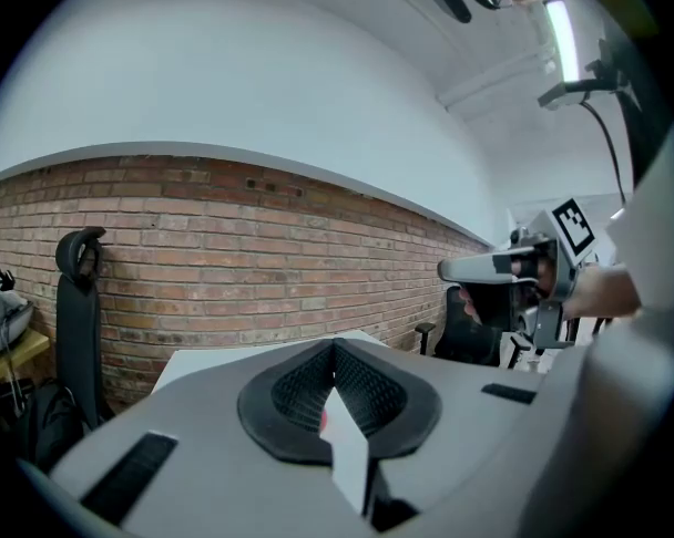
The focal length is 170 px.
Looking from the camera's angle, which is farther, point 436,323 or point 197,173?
point 436,323

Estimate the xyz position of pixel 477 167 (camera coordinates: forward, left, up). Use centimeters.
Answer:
(155.4, -179.2, 127.5)

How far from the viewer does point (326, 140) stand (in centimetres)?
51.8

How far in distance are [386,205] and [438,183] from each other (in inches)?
18.38

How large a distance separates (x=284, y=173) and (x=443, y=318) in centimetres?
161.2

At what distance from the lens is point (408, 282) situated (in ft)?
3.317

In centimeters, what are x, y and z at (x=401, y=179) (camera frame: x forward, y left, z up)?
(73.9, -32.3, 44.2)

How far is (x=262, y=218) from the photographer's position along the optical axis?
560mm

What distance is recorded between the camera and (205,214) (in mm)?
456

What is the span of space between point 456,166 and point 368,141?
109.1cm

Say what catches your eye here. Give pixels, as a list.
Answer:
- red apple [324, 420]

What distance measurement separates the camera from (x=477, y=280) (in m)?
0.142

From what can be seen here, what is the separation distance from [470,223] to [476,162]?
1.106m

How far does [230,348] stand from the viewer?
1.702 ft

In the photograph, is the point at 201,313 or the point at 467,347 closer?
the point at 201,313

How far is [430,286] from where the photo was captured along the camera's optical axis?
1161 millimetres

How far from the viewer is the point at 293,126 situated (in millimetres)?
450

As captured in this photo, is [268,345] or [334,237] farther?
[334,237]
